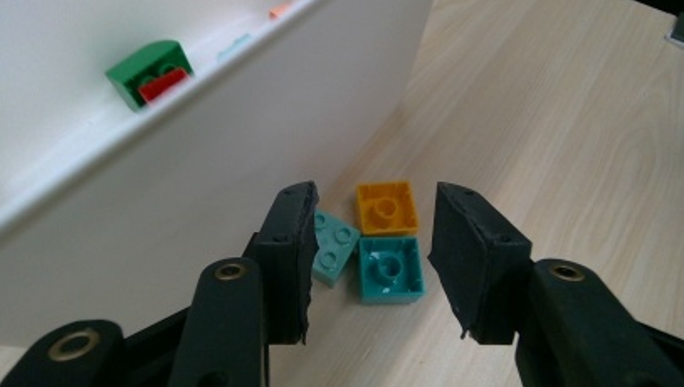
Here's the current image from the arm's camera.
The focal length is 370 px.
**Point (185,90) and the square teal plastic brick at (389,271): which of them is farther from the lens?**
The square teal plastic brick at (389,271).

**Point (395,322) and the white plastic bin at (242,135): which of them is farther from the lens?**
Point (395,322).

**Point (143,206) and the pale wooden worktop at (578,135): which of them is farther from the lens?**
The pale wooden worktop at (578,135).

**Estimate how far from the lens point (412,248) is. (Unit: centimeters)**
20.0 cm.

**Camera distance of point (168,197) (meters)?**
0.096 m.

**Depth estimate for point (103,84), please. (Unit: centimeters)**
24.6 cm.

